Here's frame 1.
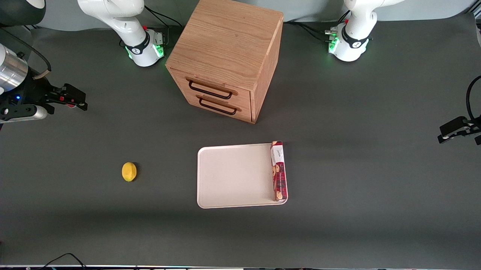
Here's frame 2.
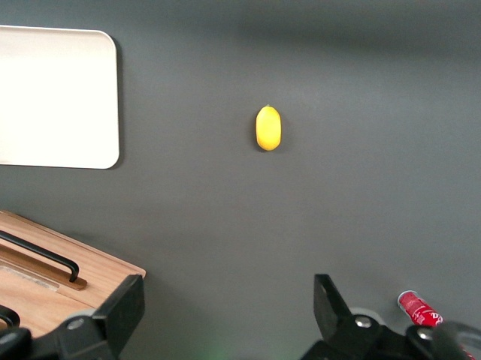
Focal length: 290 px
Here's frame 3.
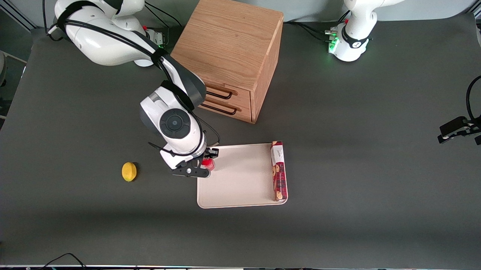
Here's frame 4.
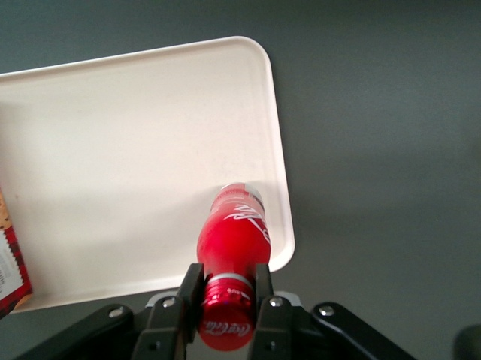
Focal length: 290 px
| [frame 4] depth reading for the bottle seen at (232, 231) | 17.0 centimeters |
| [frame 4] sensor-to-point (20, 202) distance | 32.6 centimeters |
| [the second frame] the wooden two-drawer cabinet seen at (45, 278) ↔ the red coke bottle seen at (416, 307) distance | 71.1 centimeters |
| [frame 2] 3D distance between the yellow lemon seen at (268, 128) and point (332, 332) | 46.6 centimeters |
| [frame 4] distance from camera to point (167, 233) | 34.2 centimeters |
